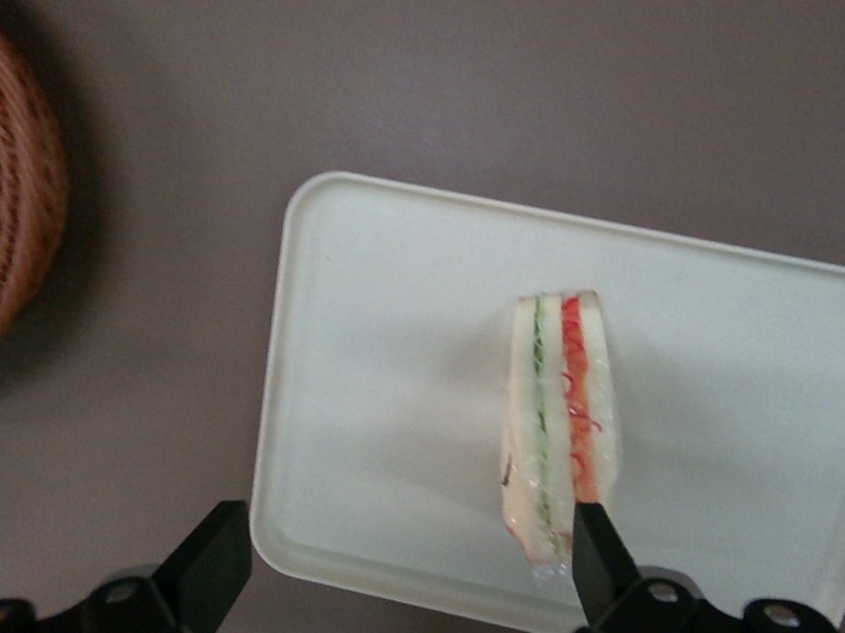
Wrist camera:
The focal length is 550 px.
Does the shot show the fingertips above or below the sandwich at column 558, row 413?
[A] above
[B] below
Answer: B
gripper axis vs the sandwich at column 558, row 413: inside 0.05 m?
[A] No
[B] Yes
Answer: A
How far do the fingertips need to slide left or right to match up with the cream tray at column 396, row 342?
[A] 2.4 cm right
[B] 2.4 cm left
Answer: B
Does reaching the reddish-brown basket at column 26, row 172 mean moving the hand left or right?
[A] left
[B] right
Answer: A
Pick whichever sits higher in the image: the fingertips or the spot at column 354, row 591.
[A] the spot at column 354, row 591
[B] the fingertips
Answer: B
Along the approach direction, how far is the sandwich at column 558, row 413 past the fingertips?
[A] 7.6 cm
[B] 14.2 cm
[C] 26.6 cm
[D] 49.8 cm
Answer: B
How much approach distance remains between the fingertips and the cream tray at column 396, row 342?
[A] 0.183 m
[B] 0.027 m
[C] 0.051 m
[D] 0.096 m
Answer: A
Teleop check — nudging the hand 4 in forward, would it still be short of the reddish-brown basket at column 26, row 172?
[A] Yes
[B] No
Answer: A
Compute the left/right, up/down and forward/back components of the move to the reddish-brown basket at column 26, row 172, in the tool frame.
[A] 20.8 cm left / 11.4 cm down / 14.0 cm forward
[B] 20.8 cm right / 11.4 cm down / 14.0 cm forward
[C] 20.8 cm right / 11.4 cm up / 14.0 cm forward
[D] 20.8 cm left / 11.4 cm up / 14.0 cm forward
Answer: D
